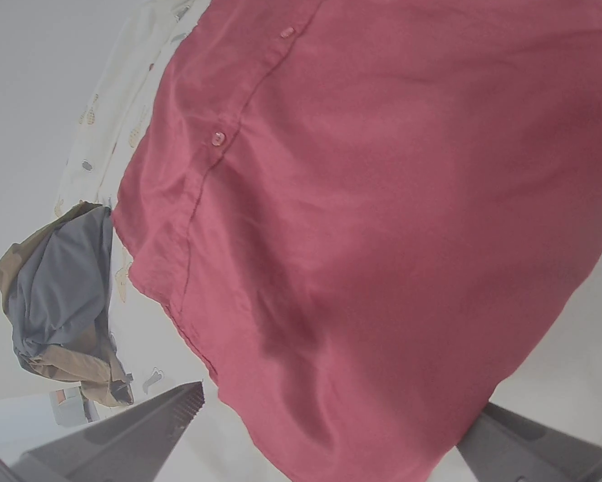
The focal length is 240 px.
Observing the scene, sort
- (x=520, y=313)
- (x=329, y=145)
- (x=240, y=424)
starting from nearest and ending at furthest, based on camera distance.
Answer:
(x=520, y=313), (x=329, y=145), (x=240, y=424)

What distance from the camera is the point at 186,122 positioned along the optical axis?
0.697ft

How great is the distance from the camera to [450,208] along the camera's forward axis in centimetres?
8.9

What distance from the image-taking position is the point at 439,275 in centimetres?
8.8

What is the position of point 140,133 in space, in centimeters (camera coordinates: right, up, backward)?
(-27.7, 19.3, -35.2)

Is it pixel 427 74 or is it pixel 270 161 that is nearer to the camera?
pixel 427 74

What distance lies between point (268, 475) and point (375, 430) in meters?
0.115

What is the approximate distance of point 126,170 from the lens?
0.319 metres

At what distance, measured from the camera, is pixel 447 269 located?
0.285ft

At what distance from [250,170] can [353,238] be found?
8.9 cm

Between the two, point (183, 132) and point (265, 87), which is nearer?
point (265, 87)

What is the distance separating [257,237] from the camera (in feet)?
0.472

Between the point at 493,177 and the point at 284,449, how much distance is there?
178 mm

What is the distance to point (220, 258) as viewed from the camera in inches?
6.09

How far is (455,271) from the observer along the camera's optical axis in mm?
85

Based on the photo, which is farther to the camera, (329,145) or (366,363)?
(329,145)

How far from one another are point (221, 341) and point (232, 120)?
6.60 inches

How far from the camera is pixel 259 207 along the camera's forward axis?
149mm

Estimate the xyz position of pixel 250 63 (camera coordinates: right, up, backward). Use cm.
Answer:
(-4.4, 15.4, -17.9)

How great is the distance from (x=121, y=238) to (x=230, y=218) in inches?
8.38

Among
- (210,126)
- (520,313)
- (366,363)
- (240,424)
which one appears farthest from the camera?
(210,126)

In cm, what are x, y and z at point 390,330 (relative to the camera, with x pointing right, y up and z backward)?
(4.0, -3.9, -9.6)

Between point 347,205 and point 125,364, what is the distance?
43.8cm
